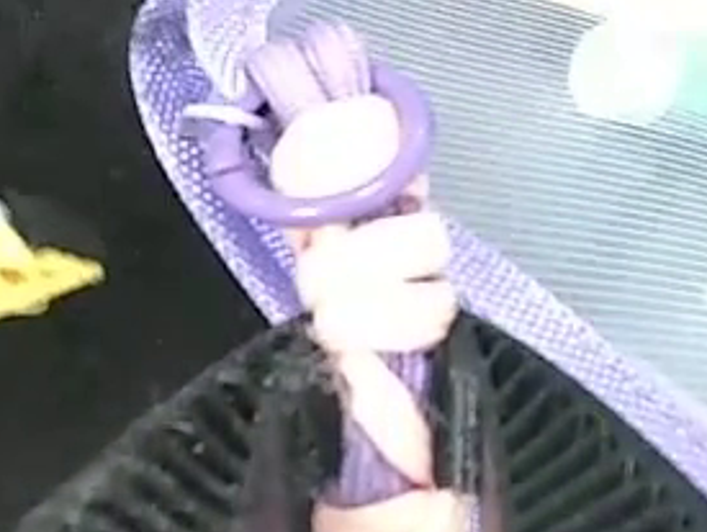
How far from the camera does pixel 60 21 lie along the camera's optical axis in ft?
0.971

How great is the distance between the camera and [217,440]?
0.388ft

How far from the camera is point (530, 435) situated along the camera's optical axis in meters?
0.116

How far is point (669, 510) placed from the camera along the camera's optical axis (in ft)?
0.340

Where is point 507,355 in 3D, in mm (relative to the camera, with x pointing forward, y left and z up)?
(129, -17, -10)

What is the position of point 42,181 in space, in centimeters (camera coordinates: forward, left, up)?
(29.7, 7.7, 2.1)

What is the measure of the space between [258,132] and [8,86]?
0.563 feet

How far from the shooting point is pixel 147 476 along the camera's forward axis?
111 mm

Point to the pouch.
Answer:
(654,196)

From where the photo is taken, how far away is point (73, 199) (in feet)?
0.978

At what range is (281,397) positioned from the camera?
12.7 cm

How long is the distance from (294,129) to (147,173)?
0.562 feet

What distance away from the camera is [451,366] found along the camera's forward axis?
12.9 centimetres
